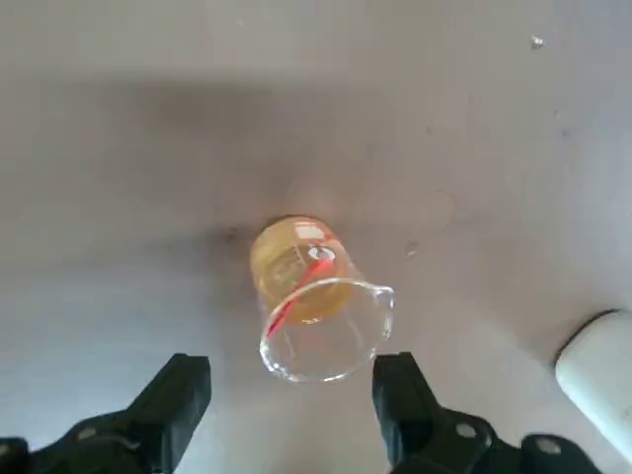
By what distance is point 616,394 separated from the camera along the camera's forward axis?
1.262 feet

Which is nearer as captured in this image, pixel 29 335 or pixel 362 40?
pixel 362 40

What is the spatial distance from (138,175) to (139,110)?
41mm

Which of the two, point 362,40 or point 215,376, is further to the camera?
point 215,376

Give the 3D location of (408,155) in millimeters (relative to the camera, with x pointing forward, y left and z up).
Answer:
(283, -66, 64)

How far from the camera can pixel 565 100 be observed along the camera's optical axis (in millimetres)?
294

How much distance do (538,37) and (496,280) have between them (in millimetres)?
210

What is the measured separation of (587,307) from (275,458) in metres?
0.385

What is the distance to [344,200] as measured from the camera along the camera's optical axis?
0.288 meters

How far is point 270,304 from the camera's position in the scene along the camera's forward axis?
0.730 feet

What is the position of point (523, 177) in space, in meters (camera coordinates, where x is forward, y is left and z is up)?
(0.319, -0.172, 0.054)

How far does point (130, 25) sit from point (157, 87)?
1.30 inches

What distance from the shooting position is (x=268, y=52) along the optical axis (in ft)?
0.752

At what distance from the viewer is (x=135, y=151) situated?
0.777ft

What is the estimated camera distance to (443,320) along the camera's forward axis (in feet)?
1.236

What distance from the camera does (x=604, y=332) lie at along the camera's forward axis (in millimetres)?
420

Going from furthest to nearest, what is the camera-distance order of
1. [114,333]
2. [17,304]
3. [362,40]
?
[114,333] → [17,304] → [362,40]

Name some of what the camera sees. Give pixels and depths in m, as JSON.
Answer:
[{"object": "orange-amber solution", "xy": [296, 259], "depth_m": 0.231}]
